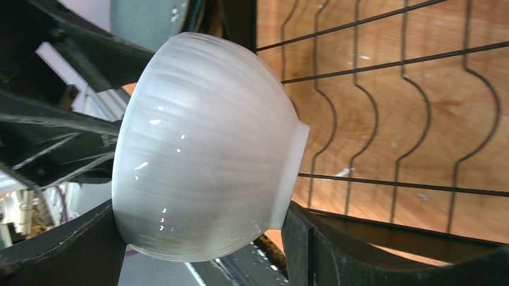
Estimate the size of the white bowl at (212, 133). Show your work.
Actual size ≈ 9.4 cm
Opposite edges: (178, 261), (238, 46)
Size in pixels = √((238 − 178)² + (261 − 46)²) = 223 px
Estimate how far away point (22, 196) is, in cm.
123.4
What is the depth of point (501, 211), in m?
0.201
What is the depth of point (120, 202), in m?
0.114
